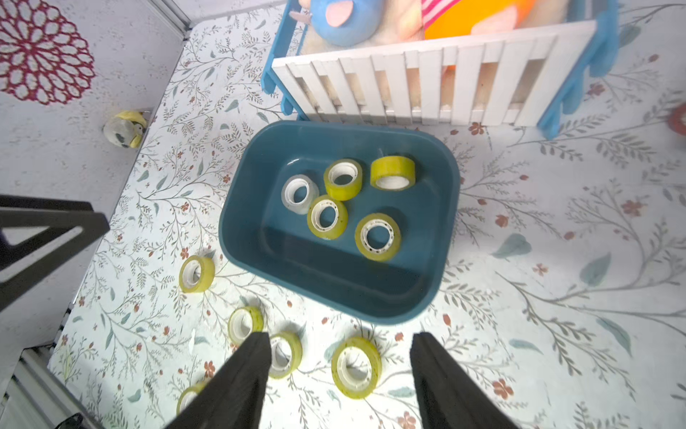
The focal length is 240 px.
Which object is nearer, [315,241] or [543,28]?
[543,28]

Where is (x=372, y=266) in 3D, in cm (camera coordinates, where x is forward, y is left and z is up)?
(27.3, -3.3, -5.4)

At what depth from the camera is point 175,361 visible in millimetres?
335

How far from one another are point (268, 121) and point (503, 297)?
0.38m

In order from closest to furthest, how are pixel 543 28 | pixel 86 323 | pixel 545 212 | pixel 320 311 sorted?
pixel 543 28 → pixel 545 212 → pixel 320 311 → pixel 86 323

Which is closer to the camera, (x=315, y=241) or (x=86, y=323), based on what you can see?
(x=315, y=241)

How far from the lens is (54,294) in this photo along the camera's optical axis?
0.48 metres

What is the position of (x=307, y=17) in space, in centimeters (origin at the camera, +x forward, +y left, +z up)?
(27.3, 4.1, 21.2)

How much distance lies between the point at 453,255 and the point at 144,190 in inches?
21.50

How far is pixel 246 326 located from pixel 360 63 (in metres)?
0.32

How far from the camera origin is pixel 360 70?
240 millimetres

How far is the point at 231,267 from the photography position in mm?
345

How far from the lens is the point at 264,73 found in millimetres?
268

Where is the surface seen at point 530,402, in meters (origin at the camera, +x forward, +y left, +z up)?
(0.205, -0.156, -0.146)

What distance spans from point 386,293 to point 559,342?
5.81 inches

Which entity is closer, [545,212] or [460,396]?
[460,396]

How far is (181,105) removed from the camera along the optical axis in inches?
19.17

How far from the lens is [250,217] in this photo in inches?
12.46

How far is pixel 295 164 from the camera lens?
34.1 cm

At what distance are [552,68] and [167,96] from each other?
65.0 cm

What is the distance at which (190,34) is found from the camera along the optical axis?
1.799 ft

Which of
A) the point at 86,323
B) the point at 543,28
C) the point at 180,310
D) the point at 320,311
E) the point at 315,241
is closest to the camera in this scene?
the point at 543,28

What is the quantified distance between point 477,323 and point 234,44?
59.5 centimetres
